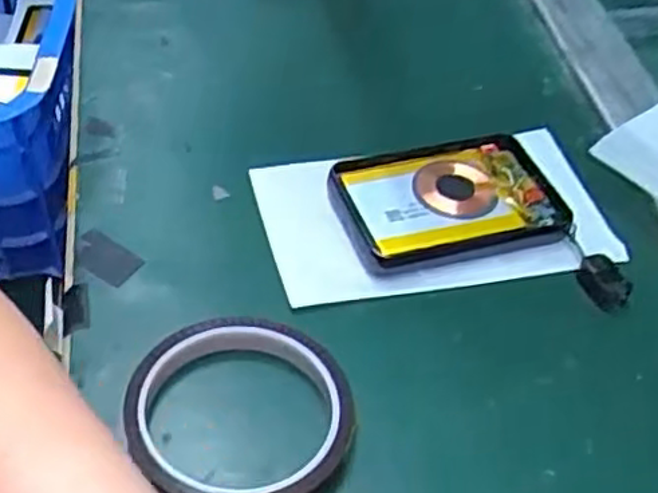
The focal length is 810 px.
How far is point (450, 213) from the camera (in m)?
0.403
